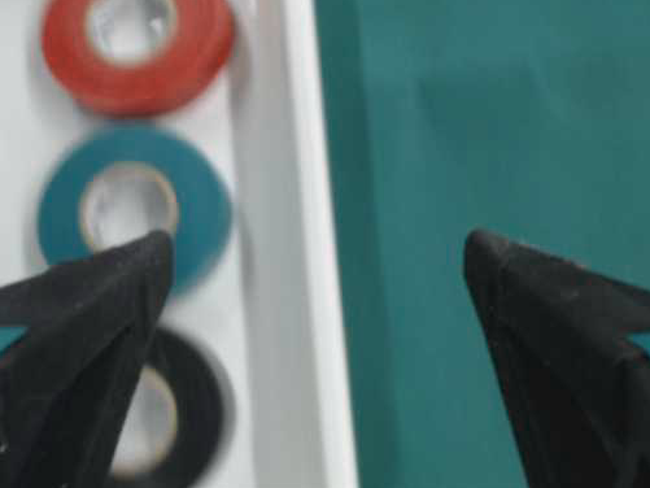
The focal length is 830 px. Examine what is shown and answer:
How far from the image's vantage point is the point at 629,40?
31.5 centimetres

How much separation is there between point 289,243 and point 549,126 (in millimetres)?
106

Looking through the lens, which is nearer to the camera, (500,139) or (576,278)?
(576,278)

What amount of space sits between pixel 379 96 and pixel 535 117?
0.193 ft

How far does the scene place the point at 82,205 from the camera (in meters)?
0.308

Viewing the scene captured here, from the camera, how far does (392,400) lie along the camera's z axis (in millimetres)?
304

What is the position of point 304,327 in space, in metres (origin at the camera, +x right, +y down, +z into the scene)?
(-0.007, 0.028, 0.280)

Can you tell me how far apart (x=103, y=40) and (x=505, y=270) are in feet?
0.771

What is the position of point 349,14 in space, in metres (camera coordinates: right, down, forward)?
(0.010, -0.091, 0.331)

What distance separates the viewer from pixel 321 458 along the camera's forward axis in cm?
26.5

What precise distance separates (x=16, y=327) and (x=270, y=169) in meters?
0.215

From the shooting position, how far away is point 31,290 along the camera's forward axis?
0.123 metres

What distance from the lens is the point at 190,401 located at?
0.292 meters

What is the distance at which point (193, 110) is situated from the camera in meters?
0.329

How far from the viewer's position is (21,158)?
335 millimetres

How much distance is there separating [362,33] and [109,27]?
0.333 feet

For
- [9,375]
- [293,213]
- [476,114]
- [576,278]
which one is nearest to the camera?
[9,375]

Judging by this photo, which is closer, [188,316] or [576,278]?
[576,278]

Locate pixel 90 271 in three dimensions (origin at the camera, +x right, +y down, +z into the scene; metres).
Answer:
(-0.038, 0.004, 0.133)

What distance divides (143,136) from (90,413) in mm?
190

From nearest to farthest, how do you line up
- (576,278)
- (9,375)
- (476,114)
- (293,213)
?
(9,375) → (576,278) → (293,213) → (476,114)

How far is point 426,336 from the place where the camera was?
0.307m

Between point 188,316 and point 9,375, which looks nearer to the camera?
point 9,375
